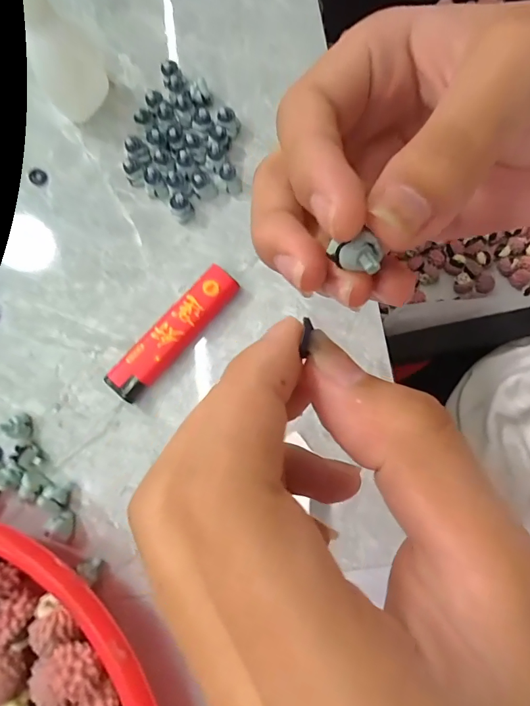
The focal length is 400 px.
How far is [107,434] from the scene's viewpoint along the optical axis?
19.5 centimetres

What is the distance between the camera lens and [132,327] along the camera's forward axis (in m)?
0.205

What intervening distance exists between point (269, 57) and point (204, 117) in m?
0.060

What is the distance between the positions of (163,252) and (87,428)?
0.320ft

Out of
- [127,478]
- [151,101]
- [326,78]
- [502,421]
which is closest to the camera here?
[326,78]

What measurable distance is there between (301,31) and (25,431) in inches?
10.53

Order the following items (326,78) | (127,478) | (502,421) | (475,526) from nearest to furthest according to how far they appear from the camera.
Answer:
(475,526)
(326,78)
(127,478)
(502,421)

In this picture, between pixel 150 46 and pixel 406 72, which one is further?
pixel 150 46

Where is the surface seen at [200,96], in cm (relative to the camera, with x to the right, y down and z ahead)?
(-3.5, -14.2, 22.1)

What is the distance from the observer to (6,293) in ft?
0.697

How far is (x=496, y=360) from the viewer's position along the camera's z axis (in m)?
0.341

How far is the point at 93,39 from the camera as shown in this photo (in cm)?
23.8

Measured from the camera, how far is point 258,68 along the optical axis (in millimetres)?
232

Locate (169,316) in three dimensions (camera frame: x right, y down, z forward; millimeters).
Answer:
(-46, -18, 195)

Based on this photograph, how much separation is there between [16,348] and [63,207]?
0.081 metres

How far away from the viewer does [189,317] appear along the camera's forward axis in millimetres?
194

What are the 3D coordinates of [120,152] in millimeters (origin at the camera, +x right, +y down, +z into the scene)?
(-81, -113, 225)

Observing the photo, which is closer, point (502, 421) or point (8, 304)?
point (8, 304)

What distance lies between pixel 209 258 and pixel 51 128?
0.408 feet

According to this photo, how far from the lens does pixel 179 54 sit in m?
0.233

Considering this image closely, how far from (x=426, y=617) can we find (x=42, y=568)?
151mm

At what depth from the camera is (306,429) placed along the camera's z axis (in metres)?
0.191

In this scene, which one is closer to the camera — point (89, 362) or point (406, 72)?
point (406, 72)
